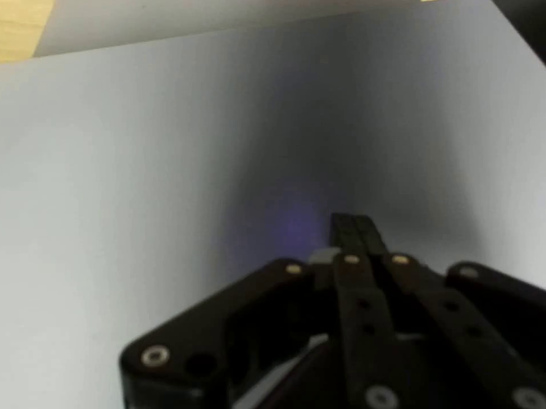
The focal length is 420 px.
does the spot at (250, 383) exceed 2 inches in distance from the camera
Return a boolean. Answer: True
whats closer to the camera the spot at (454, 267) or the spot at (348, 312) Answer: The spot at (348, 312)
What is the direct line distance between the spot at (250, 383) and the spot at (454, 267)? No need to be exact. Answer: 3 inches
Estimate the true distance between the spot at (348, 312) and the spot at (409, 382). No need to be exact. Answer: 1 inch
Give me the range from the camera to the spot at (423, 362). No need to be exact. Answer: 3 inches
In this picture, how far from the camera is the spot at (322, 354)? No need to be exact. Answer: 4 inches
